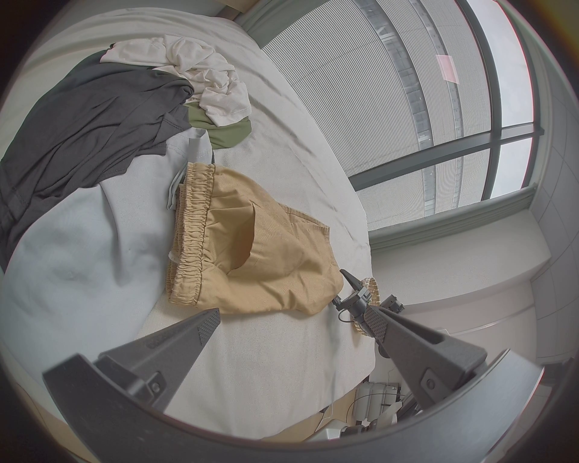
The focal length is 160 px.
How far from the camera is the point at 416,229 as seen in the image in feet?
4.733

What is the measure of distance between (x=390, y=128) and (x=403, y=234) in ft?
3.849

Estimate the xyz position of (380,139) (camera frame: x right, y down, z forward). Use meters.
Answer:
(0.754, -0.757, 1.056)

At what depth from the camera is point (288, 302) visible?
0.951 feet

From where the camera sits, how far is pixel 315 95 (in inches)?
33.99

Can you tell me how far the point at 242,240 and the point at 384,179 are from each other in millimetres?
1458

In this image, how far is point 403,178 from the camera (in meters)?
1.181

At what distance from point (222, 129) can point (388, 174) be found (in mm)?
1402

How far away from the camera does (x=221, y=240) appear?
0.634 feet

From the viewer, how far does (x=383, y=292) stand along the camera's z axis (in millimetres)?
1648

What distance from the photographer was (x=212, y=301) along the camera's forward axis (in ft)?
0.518

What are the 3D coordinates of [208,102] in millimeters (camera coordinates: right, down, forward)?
(-144, -230, 210)

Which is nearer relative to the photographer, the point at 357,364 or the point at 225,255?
the point at 225,255

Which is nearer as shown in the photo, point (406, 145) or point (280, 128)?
point (280, 128)

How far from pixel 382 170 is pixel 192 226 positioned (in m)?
1.541

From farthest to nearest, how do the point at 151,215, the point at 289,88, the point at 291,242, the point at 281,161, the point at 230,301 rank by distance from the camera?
the point at 289,88
the point at 281,161
the point at 291,242
the point at 230,301
the point at 151,215

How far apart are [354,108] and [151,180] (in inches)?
51.08

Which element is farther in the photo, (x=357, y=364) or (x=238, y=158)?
(x=357, y=364)

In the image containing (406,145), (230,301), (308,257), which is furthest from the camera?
(406,145)

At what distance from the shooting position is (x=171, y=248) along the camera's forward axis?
155 millimetres

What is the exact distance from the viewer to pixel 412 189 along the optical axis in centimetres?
124.5

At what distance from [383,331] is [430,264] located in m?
2.127

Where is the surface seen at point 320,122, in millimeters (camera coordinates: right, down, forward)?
(239, -829, 1029)
